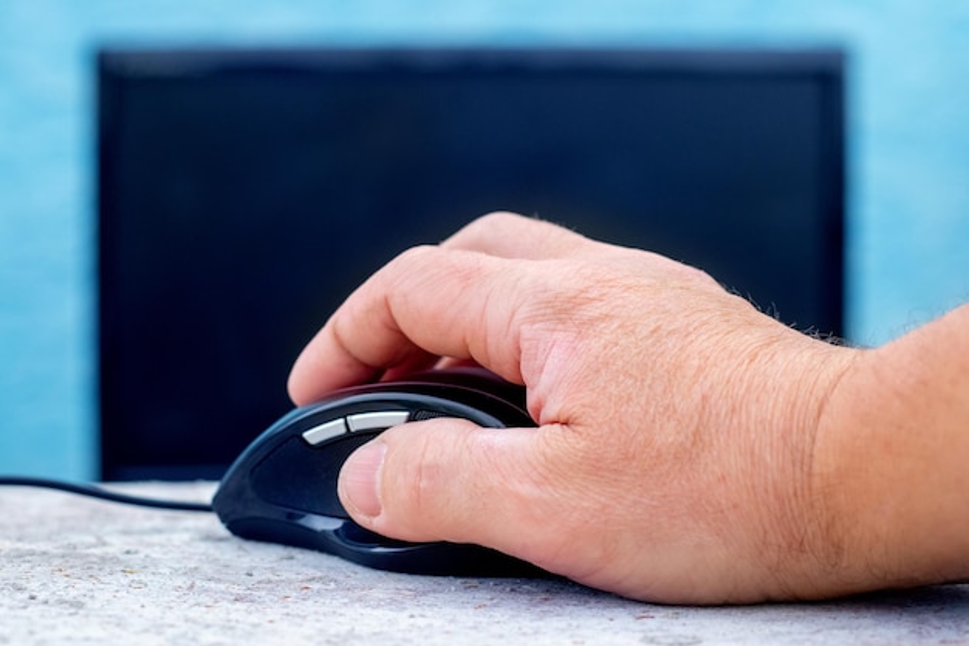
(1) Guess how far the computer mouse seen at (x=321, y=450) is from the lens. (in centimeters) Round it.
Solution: about 53 centimeters
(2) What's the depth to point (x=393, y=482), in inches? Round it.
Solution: about 19 inches
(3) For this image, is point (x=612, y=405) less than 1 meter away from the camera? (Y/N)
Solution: Y
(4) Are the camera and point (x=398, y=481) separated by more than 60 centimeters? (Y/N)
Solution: N
